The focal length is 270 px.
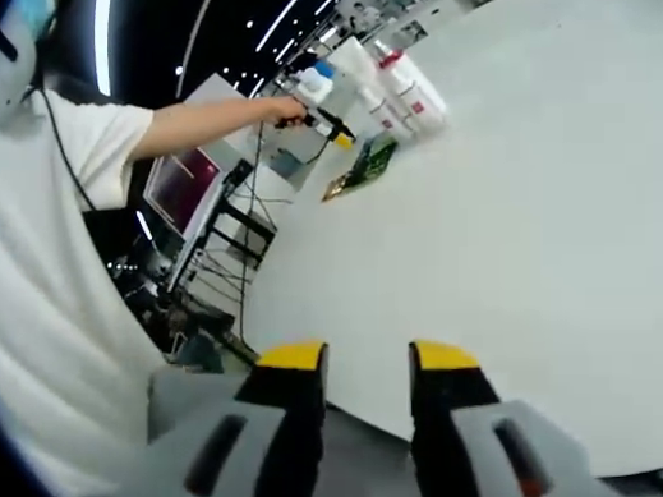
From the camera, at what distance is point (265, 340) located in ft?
1.352

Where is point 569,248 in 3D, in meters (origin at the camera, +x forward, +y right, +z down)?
(0.132, 0.163, 0.004)

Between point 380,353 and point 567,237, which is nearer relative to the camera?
point 567,237

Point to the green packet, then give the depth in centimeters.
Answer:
(373, 160), 45.0 centimeters

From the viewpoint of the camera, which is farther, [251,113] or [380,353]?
[251,113]

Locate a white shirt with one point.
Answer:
(40, 282)

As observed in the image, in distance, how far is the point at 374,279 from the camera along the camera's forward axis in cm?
28.8

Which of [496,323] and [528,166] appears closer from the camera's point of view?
[496,323]

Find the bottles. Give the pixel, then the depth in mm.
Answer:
(395, 88), 310 mm

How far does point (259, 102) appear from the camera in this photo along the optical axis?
1.547ft

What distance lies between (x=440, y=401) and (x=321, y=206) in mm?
482

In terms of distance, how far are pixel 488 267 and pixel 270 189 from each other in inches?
81.72

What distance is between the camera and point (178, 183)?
74.0 cm

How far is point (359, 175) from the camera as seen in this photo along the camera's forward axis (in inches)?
18.07

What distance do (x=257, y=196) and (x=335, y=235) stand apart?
179.0cm

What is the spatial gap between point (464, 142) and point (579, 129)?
0.151 metres

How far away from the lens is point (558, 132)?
0.171 meters

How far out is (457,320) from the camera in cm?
18.4

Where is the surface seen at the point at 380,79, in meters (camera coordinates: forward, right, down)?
(0.324, 0.064, -0.240)

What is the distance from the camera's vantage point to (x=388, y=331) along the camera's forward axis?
0.233 m
